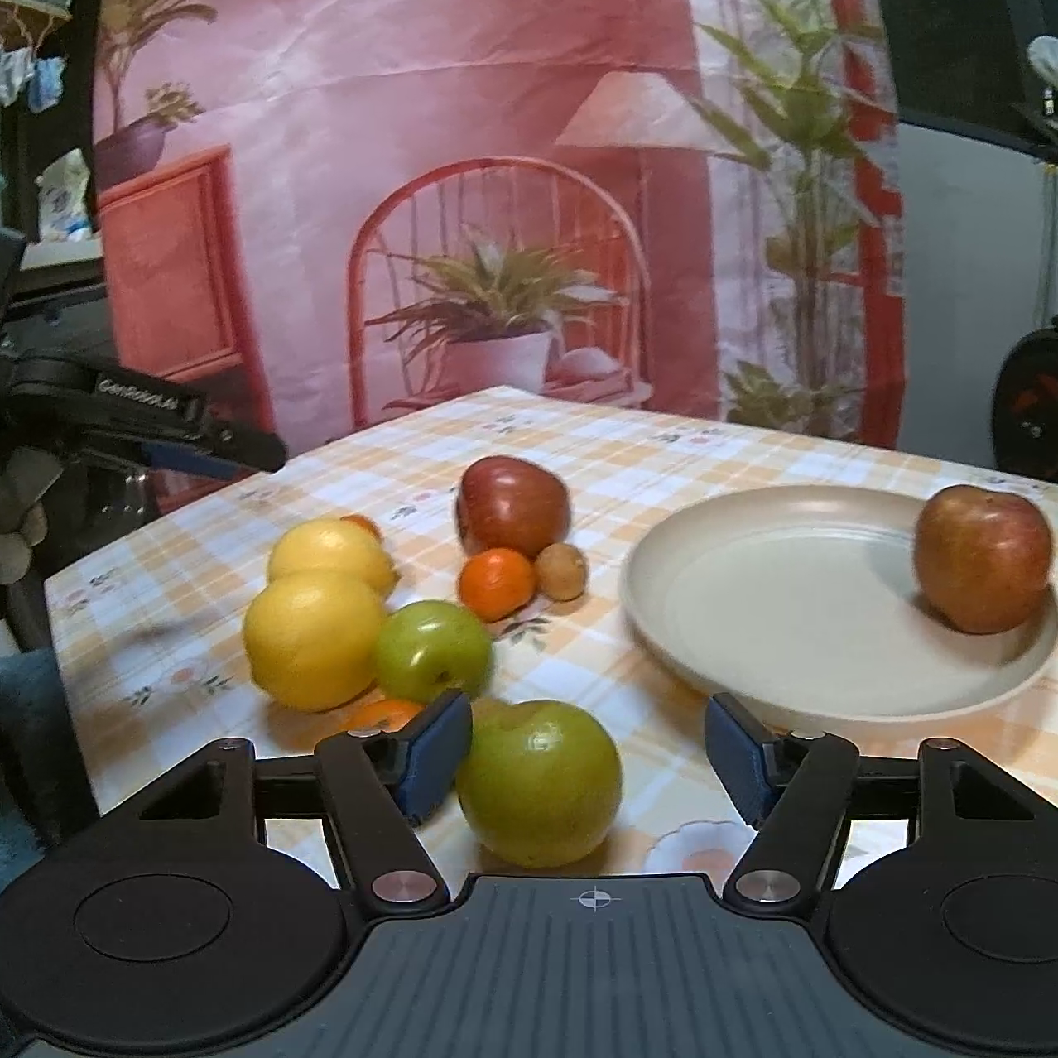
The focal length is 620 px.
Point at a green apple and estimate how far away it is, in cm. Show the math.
Position in the image: (434, 645)
Edge pixels: (375, 651), (492, 651)
Size in the image = 492 - 375 = 117 px
Physical size ≈ 4.2 cm
Distance = focal length · physical size / size in the image = 620 · 4.2 / 117 = 22.3 cm
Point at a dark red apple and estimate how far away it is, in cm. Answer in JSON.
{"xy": [981, 544], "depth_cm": 20.4}
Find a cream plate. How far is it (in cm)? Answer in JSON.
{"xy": [779, 596], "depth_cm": 27.4}
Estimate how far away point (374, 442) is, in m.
0.586
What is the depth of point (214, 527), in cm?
43.2
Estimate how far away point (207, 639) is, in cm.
28.9
